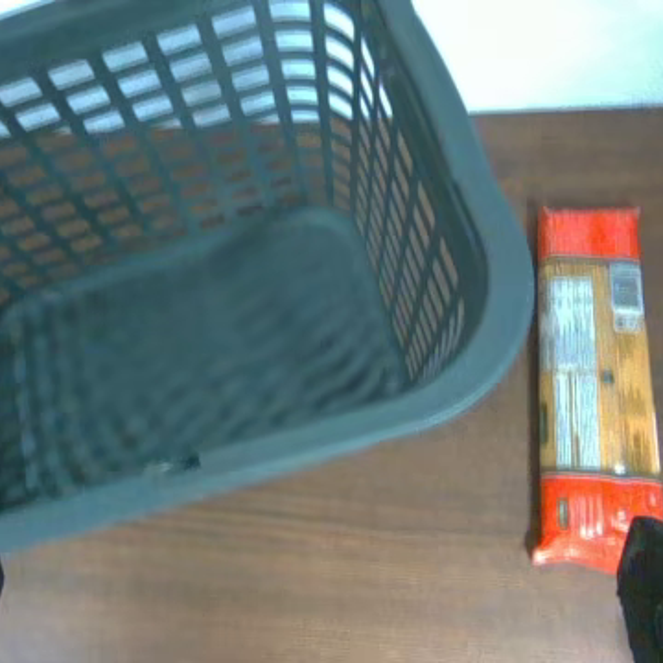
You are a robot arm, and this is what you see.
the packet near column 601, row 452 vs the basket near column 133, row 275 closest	packet
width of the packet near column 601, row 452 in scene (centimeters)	8.5
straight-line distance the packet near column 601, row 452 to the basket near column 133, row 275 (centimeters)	42.9
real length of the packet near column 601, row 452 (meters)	0.295
